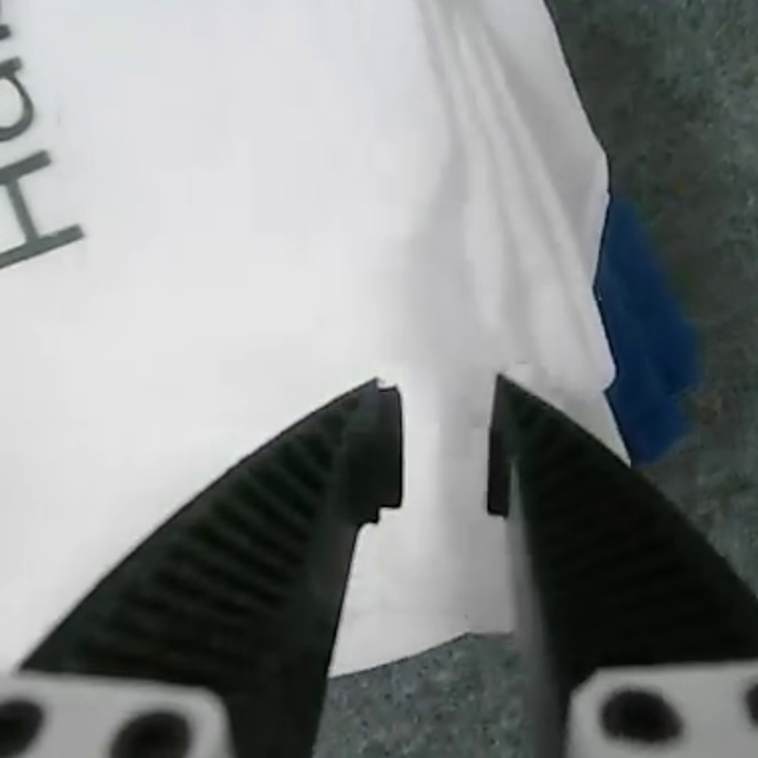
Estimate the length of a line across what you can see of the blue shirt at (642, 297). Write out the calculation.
Real span ≈ 5.6 cm
Opposite edges: (632, 205), (661, 456)
Apparent span = √((661 − 632)² + (456 − 205)²) = 253 px
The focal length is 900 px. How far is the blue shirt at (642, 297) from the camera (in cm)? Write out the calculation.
Depth = focal length × real span ÷ apparent span = 900 × 5.6 ÷ 253 = 19.9 cm
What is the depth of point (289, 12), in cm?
16.7
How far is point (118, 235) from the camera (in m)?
0.170
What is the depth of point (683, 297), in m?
0.212
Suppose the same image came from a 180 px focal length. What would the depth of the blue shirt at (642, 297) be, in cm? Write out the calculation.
Depth = focal length × real span ÷ apparent span = 180 × 5.6 ÷ 253 = 4.0 cm
